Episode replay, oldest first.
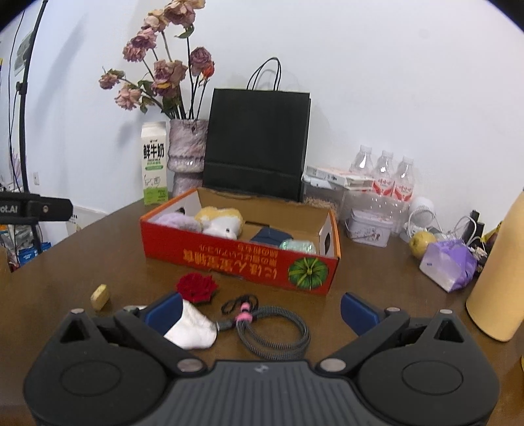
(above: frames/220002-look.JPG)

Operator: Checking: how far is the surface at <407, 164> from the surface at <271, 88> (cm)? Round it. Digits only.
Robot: 43
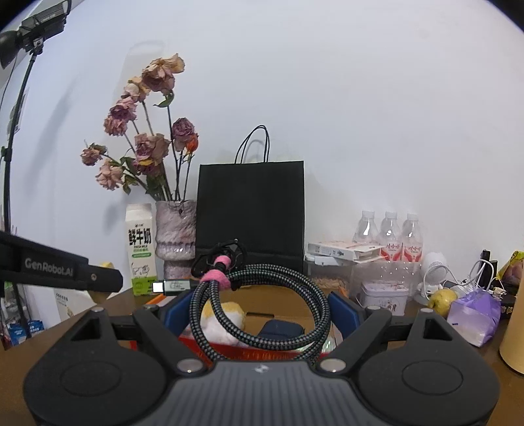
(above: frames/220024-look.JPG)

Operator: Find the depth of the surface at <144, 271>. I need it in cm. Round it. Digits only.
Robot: 57
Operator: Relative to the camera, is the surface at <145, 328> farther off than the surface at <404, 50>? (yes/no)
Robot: No.
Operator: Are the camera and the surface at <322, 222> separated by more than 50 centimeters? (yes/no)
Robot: Yes.
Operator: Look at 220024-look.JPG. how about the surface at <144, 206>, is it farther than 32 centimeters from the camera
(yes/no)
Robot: Yes.
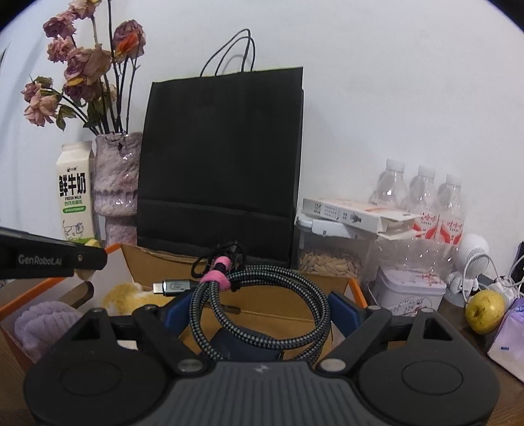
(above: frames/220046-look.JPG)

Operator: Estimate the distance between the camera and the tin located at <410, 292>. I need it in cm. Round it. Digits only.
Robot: 28
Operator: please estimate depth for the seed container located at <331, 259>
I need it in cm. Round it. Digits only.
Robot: 34
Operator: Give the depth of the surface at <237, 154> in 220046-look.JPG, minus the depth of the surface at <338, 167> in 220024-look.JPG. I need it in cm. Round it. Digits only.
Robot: -28
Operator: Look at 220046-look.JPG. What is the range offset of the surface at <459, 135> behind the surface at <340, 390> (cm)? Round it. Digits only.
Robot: 27
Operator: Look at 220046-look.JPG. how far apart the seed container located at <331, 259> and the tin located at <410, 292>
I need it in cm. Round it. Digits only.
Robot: 12
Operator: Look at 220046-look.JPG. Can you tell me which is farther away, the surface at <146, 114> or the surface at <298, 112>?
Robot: surface at <146, 114>
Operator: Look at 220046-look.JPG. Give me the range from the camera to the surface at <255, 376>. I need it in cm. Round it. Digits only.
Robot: 5
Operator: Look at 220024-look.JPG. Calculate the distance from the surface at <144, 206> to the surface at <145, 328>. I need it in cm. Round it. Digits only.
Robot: 59
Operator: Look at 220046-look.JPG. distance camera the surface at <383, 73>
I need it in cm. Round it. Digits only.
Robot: 33
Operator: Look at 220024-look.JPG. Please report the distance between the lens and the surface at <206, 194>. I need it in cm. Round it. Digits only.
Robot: 56
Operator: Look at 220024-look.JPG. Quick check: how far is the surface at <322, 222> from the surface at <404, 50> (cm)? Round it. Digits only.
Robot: 62
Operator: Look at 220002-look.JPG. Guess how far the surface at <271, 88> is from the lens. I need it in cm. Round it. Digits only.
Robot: 60
